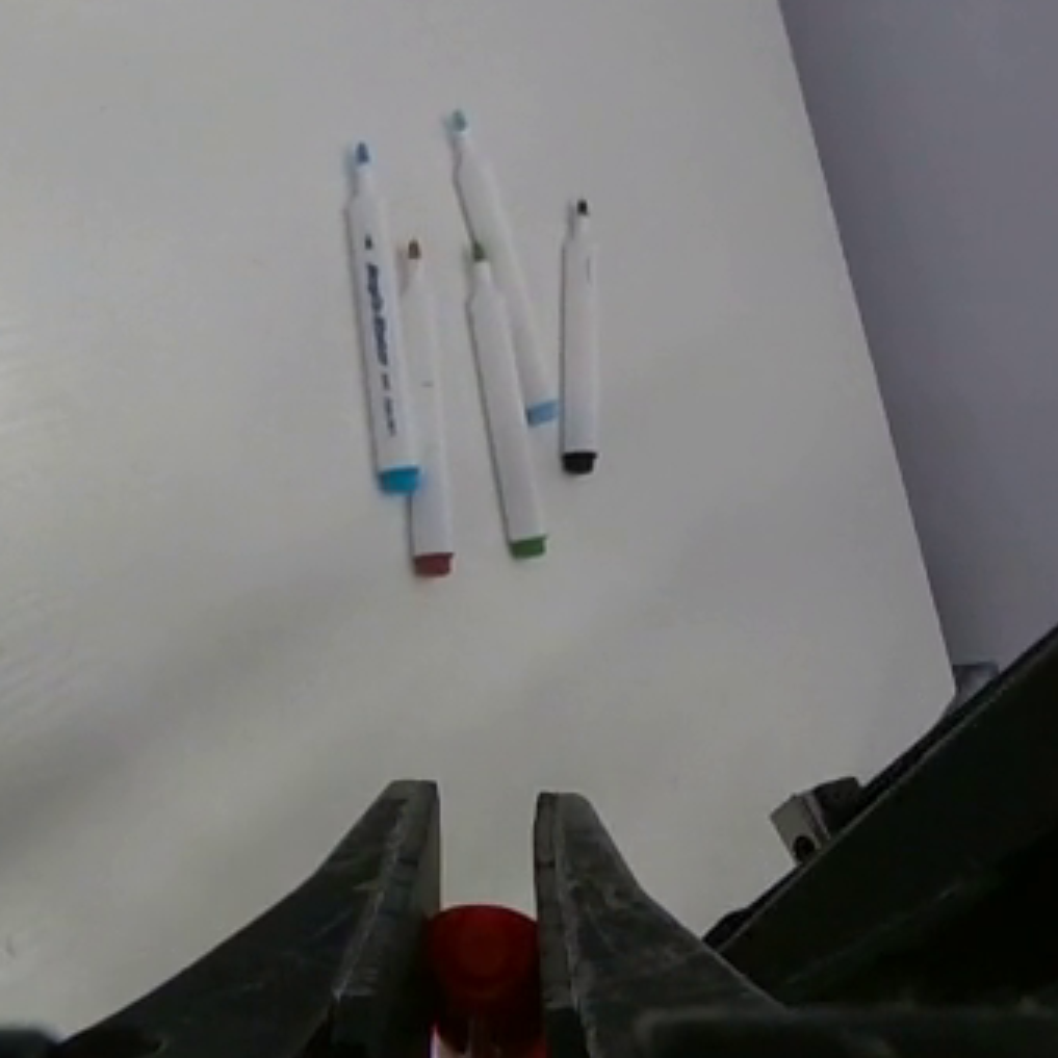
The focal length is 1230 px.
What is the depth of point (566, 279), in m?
0.475
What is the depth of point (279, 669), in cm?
35.3
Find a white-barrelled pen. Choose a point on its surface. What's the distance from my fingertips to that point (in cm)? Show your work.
Where the fingertips would meet: at (488, 803), depth ~ 14.9 cm
White-barrelled pen: at (488, 310), depth ~ 43.1 cm
Forward = object depth - fingertip depth = 43.1 - 14.9 = 28.2 cm
Right of the fingertips ~ -1.1 cm
Down from the fingertips ~ -14.3 cm
Straight-line distance = sqrt(forward**2 + right**2 + down**2) = sqrt(28.2**2 + (-1.1)**2 + (-14.3)**2) = 31.6 cm
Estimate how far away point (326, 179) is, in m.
0.381
